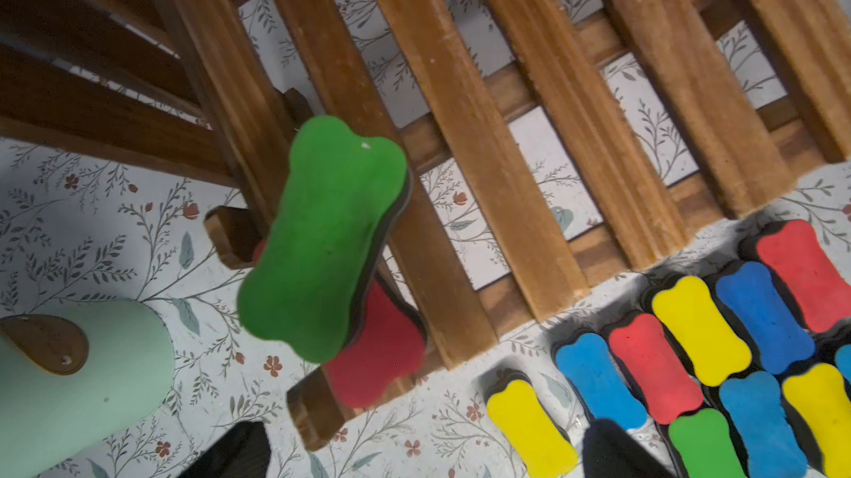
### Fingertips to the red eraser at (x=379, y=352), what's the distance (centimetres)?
3.7

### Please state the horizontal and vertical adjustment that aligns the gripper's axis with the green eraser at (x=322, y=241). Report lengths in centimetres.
3.0 left / 3.6 up

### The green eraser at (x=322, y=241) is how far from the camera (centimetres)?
11.1

